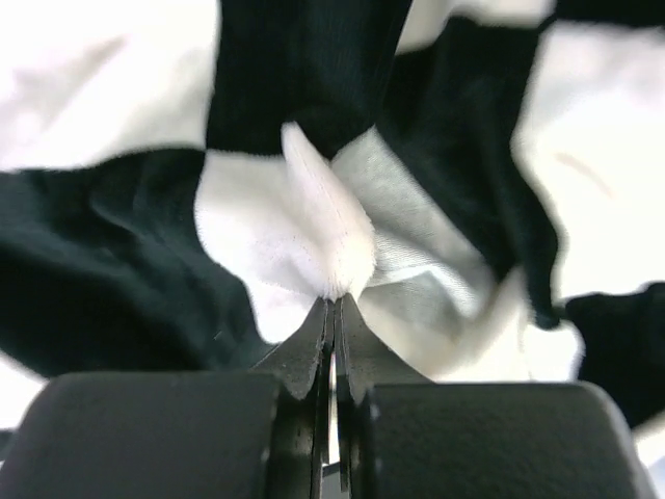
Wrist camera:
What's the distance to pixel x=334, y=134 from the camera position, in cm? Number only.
17.9
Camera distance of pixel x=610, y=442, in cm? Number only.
3.1
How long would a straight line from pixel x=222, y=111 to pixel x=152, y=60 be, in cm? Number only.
3.1
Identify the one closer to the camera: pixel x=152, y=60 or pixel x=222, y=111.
pixel x=152, y=60
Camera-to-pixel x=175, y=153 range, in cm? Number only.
17.0
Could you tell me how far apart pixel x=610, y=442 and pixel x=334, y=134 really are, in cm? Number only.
16.4
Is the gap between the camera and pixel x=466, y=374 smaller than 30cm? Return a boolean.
true
